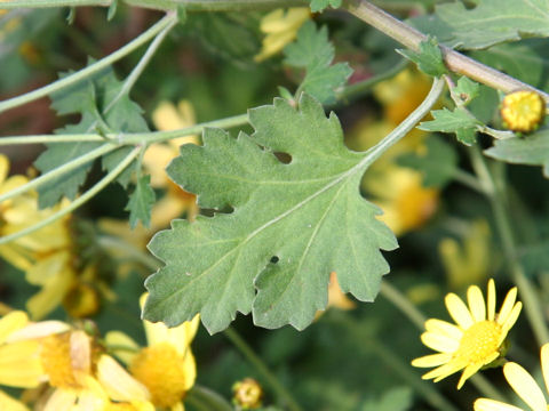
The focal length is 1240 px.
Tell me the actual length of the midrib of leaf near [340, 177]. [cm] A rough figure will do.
7cm
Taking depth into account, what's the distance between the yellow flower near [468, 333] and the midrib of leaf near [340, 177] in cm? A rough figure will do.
4cm
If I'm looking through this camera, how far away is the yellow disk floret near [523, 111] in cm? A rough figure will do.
21cm
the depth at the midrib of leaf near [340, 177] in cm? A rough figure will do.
24cm
